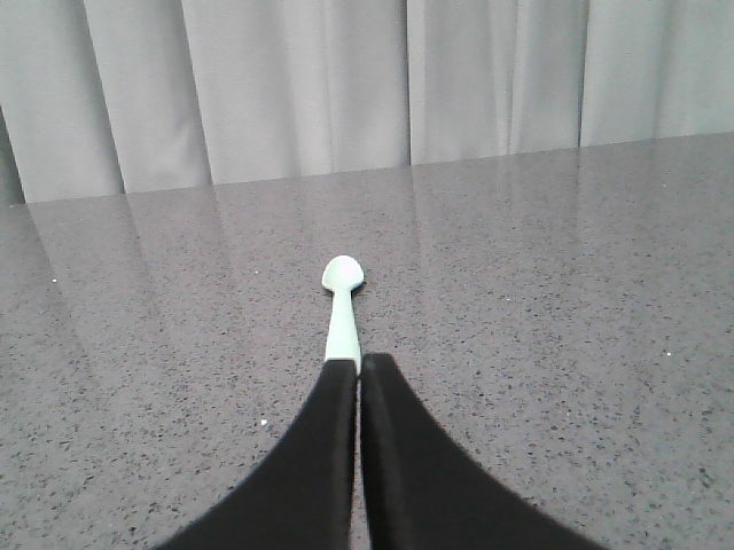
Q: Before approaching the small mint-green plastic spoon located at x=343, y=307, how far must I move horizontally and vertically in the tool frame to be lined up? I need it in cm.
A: left by 0.3 cm, then down by 10.7 cm
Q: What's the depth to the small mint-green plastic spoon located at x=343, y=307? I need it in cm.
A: around 38.7 cm
